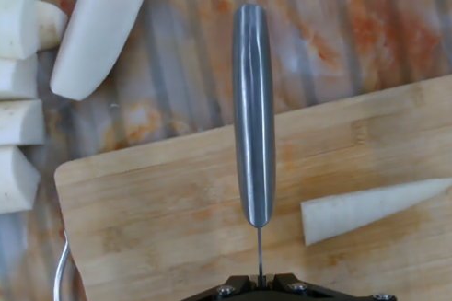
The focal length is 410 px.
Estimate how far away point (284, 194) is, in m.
0.33
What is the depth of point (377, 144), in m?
0.33
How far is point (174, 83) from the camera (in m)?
0.34
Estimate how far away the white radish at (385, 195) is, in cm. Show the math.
Real span ≈ 11.4 cm
Edges: (303, 224), (437, 178)
Apparent span = √((437 - 303)² + (224 - 178)²) = 142 px
Depth = focal length · real span / apparent span = 410 · 11.4 / 142 = 32.9 cm
